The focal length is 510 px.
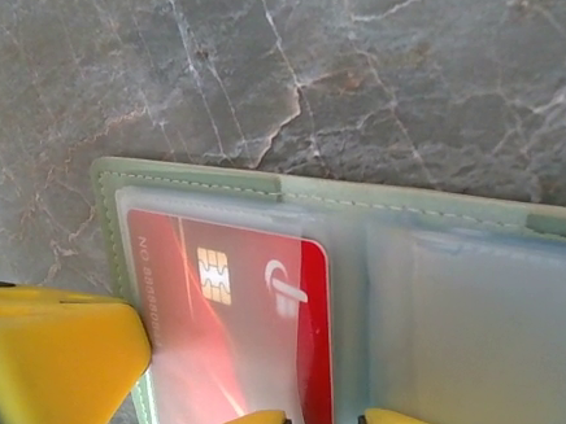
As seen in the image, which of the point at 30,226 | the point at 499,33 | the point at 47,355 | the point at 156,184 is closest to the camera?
the point at 499,33

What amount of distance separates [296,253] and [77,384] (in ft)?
0.169

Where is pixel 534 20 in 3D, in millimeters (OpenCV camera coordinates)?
(32, -24, 63)

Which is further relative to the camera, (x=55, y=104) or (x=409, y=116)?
(x=55, y=104)

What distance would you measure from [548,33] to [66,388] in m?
0.100

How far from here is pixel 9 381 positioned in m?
0.088

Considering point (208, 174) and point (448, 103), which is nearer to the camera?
point (448, 103)

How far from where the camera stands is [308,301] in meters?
0.089

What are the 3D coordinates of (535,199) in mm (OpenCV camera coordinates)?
(35, -2, 68)

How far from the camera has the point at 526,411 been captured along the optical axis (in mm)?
72

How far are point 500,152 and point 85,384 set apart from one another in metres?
0.088

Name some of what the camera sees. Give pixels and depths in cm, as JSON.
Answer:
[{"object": "pale pocket", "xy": [552, 363], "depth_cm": 6.8}, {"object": "red card", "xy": [239, 323], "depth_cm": 10.2}]

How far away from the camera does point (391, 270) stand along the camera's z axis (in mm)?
80

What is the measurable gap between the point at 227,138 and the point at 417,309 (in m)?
0.049

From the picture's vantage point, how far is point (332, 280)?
0.279 feet

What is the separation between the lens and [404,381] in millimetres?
84

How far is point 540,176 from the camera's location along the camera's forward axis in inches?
2.64

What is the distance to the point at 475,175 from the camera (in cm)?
7.3
